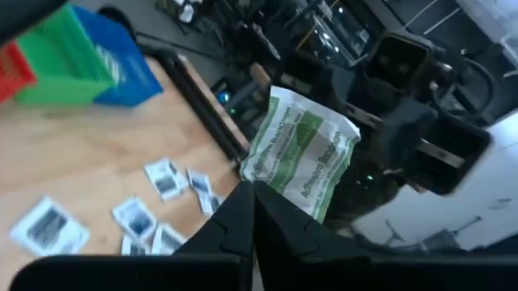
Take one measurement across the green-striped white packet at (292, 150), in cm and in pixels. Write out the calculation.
True size ~ 3.6 cm
Edge pixels: (257, 134), (342, 173)
Size in the image = sqrt((342 - 257)**2 + (173 - 134)**2) = 94 px
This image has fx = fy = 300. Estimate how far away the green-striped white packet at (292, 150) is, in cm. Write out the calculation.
Distance from the camera = focal length * true size / size in the image = 300 * 3.6 / 94 = 11.5 cm
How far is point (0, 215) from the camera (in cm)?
24.5
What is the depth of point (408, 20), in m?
3.86
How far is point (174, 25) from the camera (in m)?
4.21
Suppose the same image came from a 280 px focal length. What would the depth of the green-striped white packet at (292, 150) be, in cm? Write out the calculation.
Distance from the camera = focal length * true size / size in the image = 280 * 3.6 / 94 = 10.7 cm
